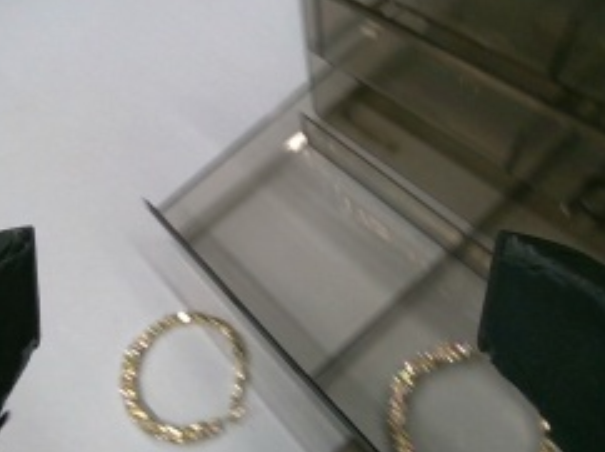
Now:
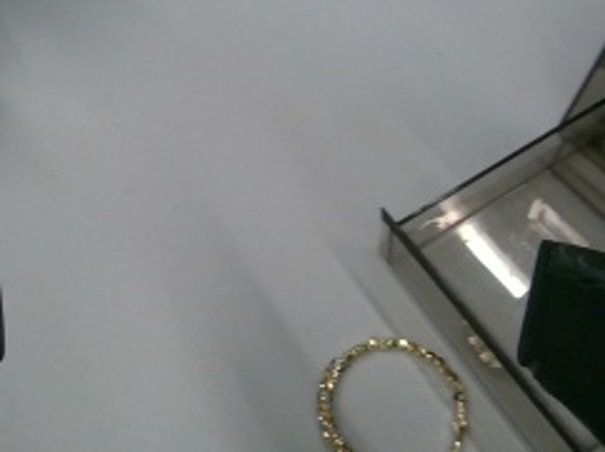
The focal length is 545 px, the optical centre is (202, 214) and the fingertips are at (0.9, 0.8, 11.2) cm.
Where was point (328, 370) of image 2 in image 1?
[133, 352]
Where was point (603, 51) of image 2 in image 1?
[305, 37]
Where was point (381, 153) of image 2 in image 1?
[171, 153]
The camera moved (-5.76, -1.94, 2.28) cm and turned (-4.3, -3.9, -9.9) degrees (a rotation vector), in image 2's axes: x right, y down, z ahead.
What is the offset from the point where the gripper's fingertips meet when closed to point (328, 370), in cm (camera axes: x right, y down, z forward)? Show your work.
Match in image 1: (133, 352)
Lens distortion: small
Without the rotation = (133, 352) rotated by (4.3, 3.9, 9.9) degrees = (152, 298)
Disparity in x = 152 - 328 = -176 px
Pixels from centre = 152 - 202 = -50 px
Depth = (focal length * move right - pixels from centre * move ahead) / disparity = (545 * (-5.76) - (-50) * 2.28) / (-176) = (-3139.2 - (-114)) / (-176) = -3025.2 / (-176) = 17.2 cm
Right of the camera = (x - centre x) * depth / focal length = (328 - 202) * 17.2 / 545 = 4.0 cm
Down from the camera = (y - centre y) * depth / focal length = (370 - 214) * 17.2 / 545 = 4.9 cm
From the fingertips = (right, down, depth) - fingertips = (4.0, 4.9, 17.2) - (0.9, 0.8, 11.2) = (3.1, 4.1, 6.0) cm
Is that point where the fingertips would close? no
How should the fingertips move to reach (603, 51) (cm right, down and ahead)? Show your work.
Match in image 1: (305, 37)
Lens distortion: small
Without the rotation = (305, 37) rotated by (4.3, 3.9, 9.9) degrees = (381, 12)
Disparity in x = 381 - 603 = -222 px
Pixels from centre = 381 - 202 = 179 px
Depth = (focal length * move right - pixels from centre * move ahead) / disparity = (545 * (-5.76) - 179 * 2.28) / (-222) = (-3139.2 - 408.12) / (-222) = -3547.32 / (-222) = 16.0 cm
Right of the camera ~ 11.9 cm
Down from the camera ~ -4.9 cm
From the fingertips = (right, down, depth) - fingertips = (11.9, -4.9, 16.0) - (0.9, 0.8, 11.2) = (11.0, -5.7, 4.8) cm
Is that point where the fingertips would close? no
